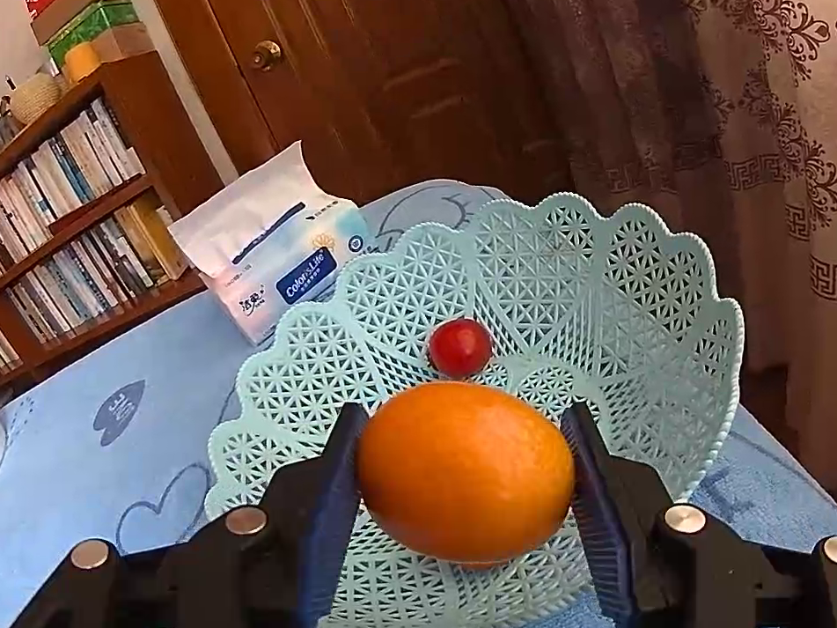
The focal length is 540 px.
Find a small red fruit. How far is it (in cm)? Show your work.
Pixel: (458, 346)
Opposite edges: (429, 348), (491, 348)
Span in pixels = 491 − 429 = 62 px
Actual span ≈ 3.0 cm
Depth = focal length × actual span ÷ span in pixels = 540 × 3.0 ÷ 62 = 26.1 cm
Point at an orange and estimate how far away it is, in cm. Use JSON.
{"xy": [464, 474], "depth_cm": 9.1}
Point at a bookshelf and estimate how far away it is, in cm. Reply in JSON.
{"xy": [136, 88], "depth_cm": 96.9}
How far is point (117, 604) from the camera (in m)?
0.055
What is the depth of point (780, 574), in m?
0.064
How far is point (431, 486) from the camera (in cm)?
9.2
